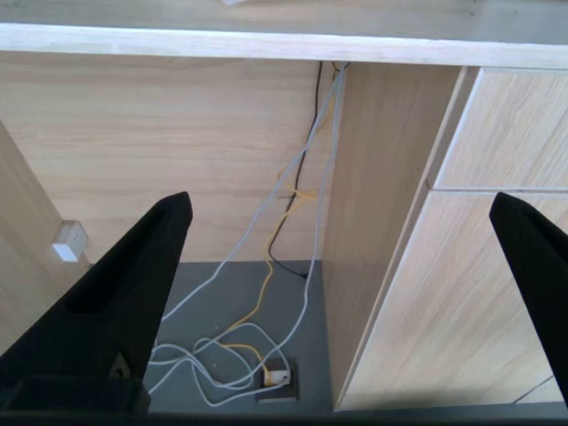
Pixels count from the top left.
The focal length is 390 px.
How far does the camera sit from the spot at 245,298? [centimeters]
115.3
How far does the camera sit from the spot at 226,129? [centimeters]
89.0
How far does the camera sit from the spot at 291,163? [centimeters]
95.5
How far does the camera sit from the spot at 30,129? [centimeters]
89.7
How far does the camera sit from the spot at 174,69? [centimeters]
79.3
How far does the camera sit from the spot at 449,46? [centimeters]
25.2
